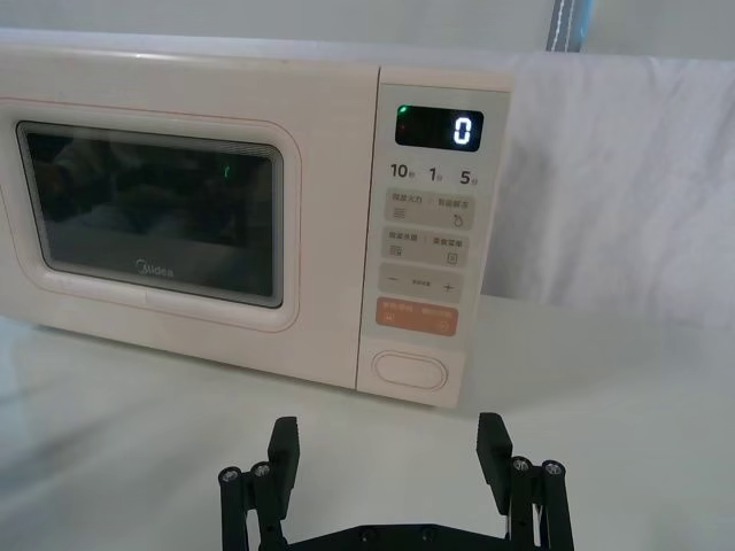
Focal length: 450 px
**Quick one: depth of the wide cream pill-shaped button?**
346 millimetres.

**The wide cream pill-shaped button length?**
58 millimetres.

